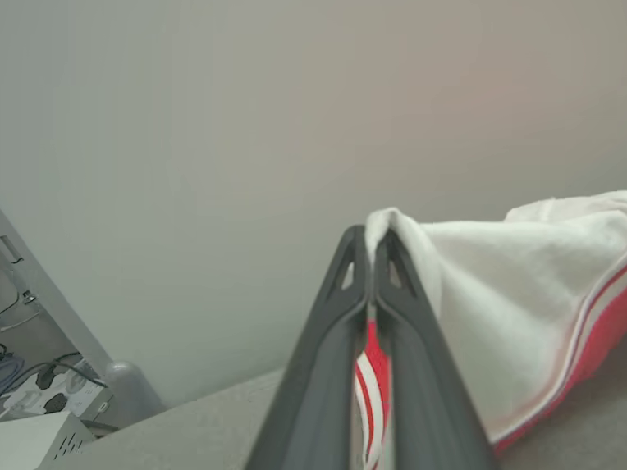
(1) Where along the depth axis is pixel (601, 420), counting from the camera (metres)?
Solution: 0.205
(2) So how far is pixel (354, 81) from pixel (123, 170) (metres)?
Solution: 0.262
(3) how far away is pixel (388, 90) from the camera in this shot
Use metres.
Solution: 0.424
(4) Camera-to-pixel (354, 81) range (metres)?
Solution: 0.416
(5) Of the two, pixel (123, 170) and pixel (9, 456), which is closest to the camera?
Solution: pixel (123, 170)
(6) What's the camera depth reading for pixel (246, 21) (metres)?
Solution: 0.379
